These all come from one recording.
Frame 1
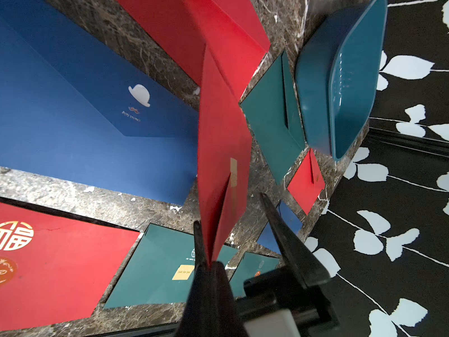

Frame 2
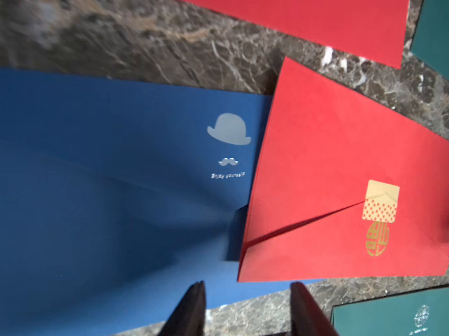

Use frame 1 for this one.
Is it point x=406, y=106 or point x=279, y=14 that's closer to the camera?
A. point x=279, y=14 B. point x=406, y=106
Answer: A
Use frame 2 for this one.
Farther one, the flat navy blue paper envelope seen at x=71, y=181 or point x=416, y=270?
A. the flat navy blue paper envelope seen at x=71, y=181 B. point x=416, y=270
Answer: B
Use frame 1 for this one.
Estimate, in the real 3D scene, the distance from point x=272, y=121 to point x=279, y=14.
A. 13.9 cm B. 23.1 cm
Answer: A
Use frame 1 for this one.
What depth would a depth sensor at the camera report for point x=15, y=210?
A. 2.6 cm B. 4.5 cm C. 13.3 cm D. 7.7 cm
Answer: C
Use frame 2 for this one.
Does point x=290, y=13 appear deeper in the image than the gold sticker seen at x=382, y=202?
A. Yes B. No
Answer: B
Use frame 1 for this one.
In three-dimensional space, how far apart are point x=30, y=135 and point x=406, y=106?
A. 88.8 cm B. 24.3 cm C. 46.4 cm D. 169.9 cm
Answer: A
